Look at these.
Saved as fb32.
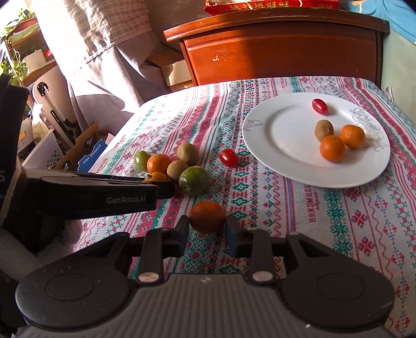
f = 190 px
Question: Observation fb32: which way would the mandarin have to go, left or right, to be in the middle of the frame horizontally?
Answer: left

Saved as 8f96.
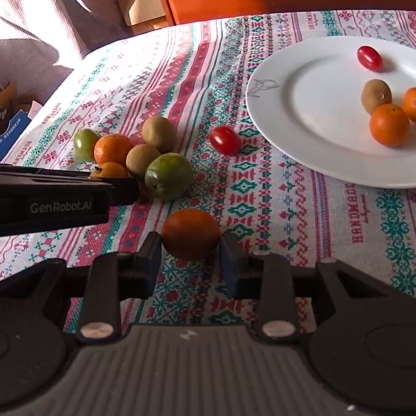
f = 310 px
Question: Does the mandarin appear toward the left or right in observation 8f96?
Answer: right

